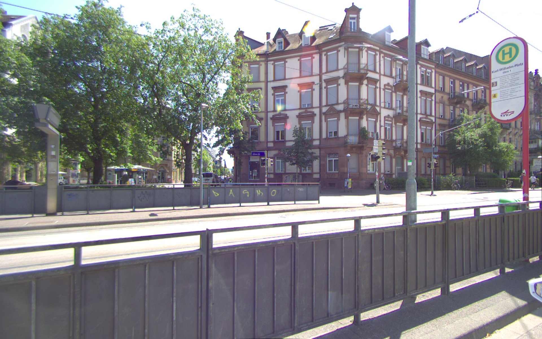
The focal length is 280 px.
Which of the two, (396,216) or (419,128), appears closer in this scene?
(396,216)

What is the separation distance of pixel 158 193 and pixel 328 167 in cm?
2359

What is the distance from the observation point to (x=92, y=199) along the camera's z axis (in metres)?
9.72

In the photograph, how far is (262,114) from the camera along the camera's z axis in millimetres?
34377

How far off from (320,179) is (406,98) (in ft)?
94.3

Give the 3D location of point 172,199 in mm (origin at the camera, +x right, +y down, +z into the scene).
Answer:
(-3995, 1057, 11001)

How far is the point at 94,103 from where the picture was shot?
20.3 metres

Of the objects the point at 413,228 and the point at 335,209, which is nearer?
the point at 413,228

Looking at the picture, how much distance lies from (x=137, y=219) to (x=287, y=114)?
26.6 metres

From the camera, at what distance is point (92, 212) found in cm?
940

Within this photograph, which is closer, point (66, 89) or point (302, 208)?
point (302, 208)

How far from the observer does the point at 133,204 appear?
10.3 m

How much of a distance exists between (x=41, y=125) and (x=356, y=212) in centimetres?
1070

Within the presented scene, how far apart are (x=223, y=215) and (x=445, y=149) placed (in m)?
36.1

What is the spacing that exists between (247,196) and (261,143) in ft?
72.6

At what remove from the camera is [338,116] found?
1198 inches

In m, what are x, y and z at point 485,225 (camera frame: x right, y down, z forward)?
(2.92, 0.71, 3.81)

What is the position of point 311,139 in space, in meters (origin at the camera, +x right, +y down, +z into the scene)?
(4.43, -3.55, 32.30)

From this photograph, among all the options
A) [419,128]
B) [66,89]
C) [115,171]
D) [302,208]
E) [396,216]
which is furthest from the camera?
[115,171]

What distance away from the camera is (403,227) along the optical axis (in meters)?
7.92

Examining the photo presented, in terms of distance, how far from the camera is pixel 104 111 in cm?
1755

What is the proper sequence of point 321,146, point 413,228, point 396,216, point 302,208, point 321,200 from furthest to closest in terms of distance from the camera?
point 321,146, point 321,200, point 302,208, point 396,216, point 413,228

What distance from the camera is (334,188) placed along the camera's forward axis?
27.9 meters
